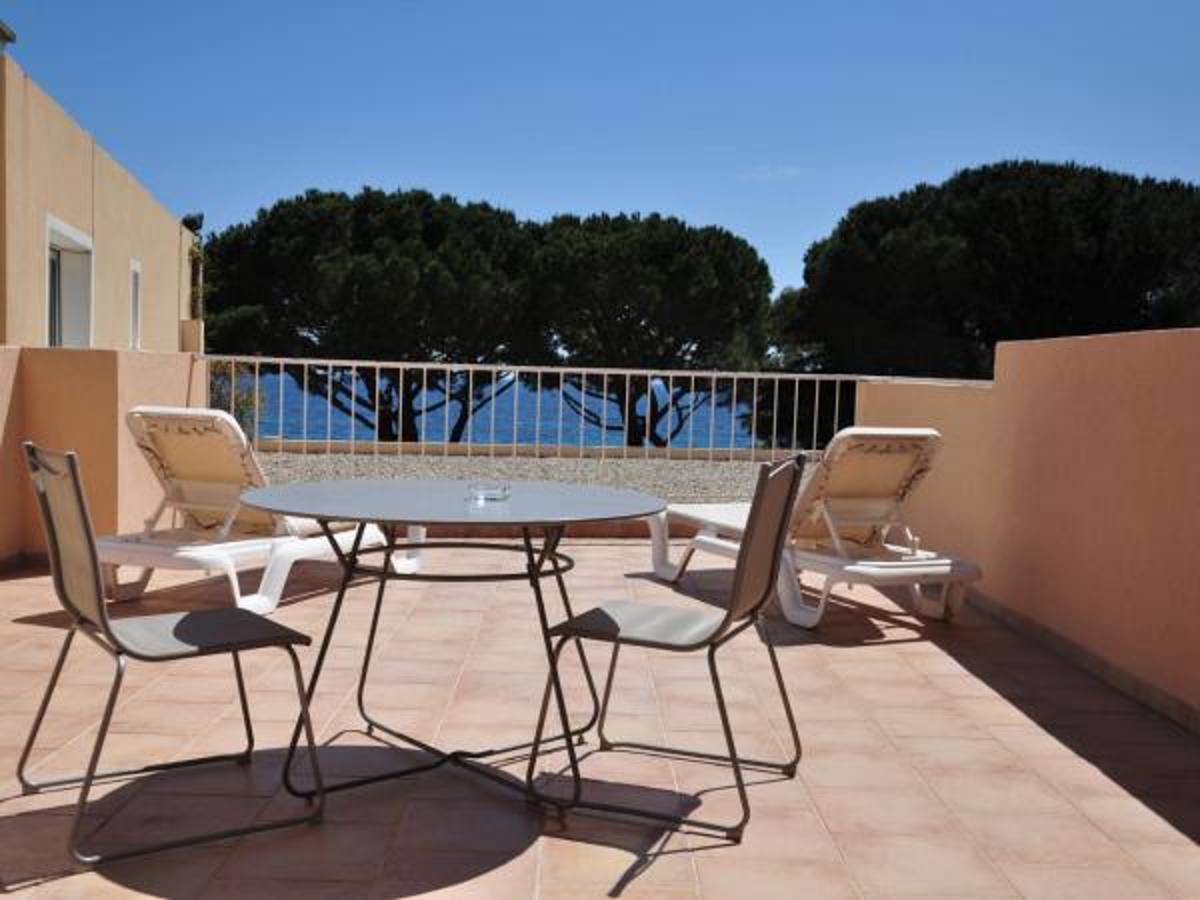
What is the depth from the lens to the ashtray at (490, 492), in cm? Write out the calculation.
Edge pixels: (469, 493), (510, 493)
Real size parallel to the image plane ≈ 10.6 cm
Size in the image = 510 − 469 = 41 px
Focal length ≈ 1220 px
Distance from the camera = focal length × real size / size in the image = 1220 × 10.6 / 41 = 315.4 cm
